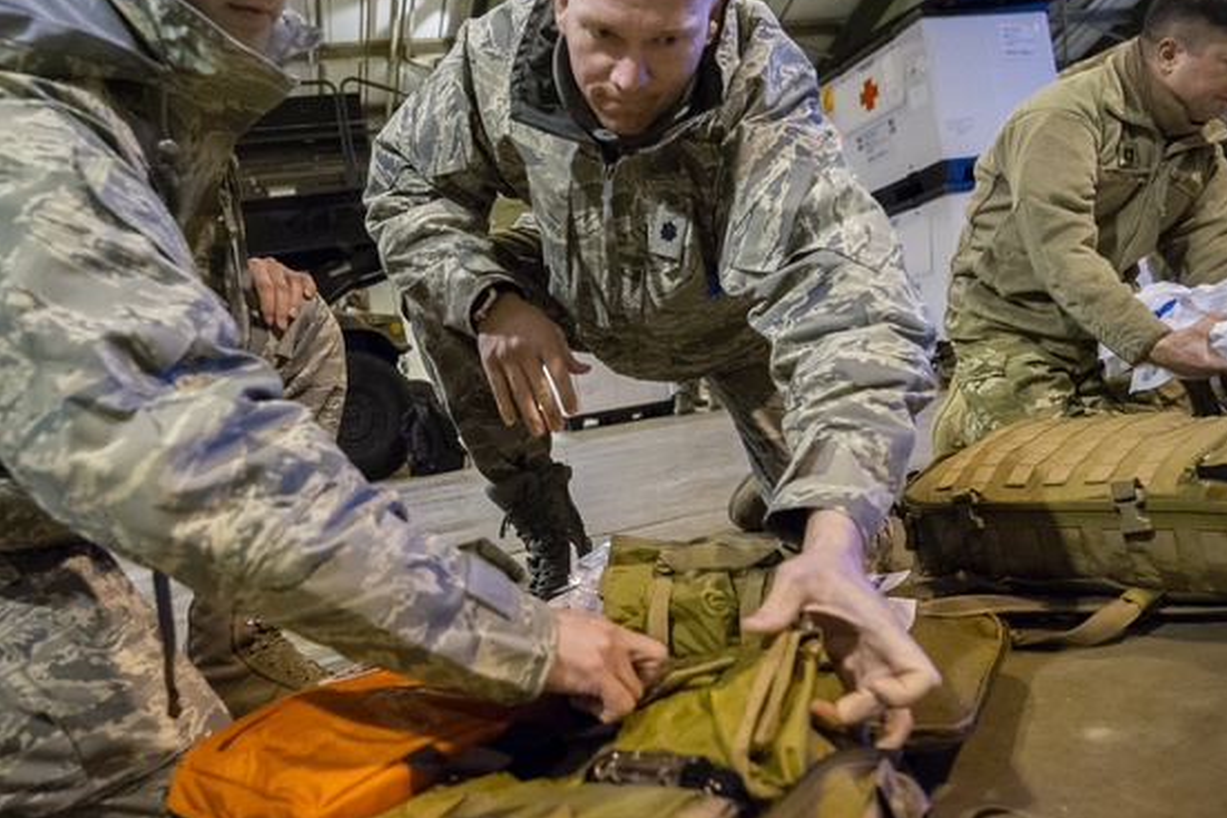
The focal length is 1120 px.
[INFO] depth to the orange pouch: 84.8 cm
